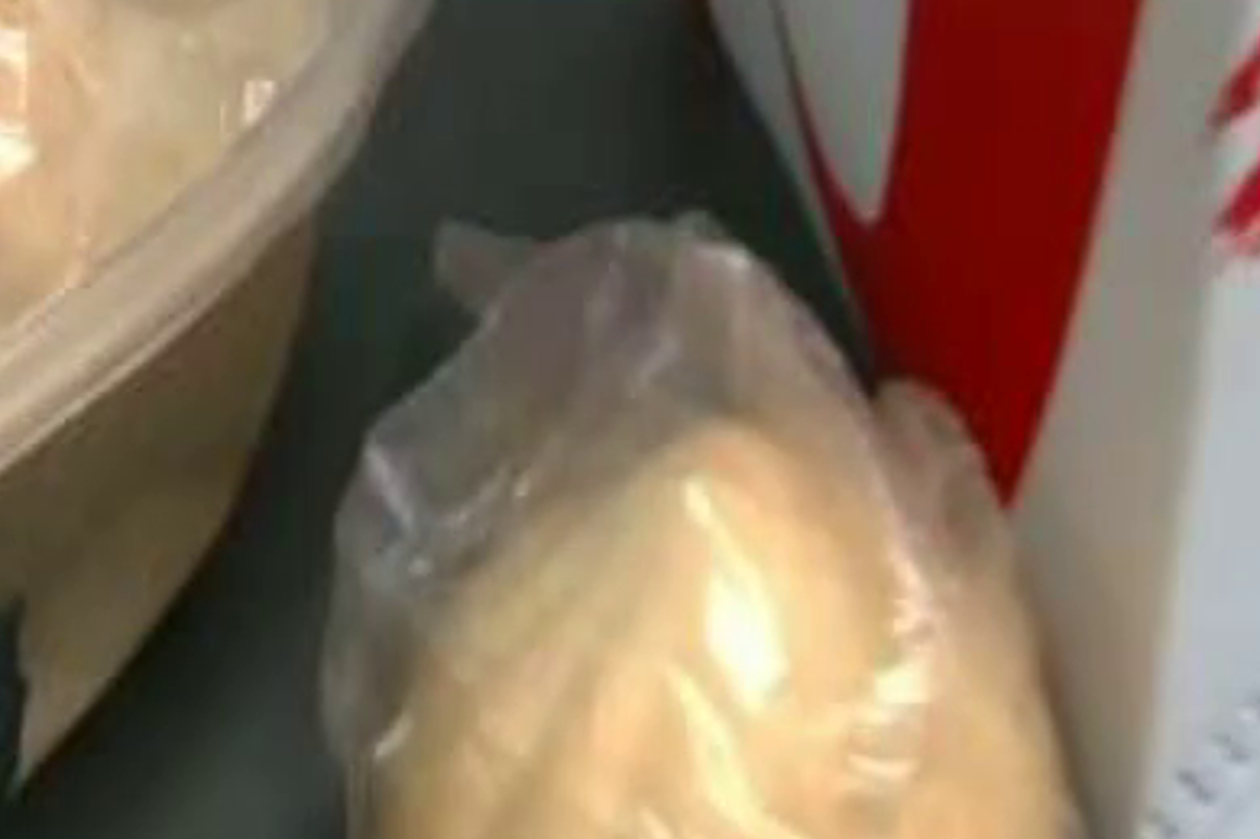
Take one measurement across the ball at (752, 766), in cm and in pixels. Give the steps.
True size ≈ 7.3 cm
Endpoints: (343, 836), (1052, 715)
Size in the image = √((1052 - 343)² + (836 - 715)²) = 719 px
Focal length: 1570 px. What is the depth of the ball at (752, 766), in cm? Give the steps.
Distance = focal length · true size / size in the image = 1570 · 7.3 / 719 = 15.9 cm
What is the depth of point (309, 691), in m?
0.232
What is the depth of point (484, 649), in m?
0.158
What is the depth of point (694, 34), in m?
0.396
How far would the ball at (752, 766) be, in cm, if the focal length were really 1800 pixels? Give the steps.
Distance = focal length · true size / size in the image = 1800 · 7.3 / 719 = 18.3 cm
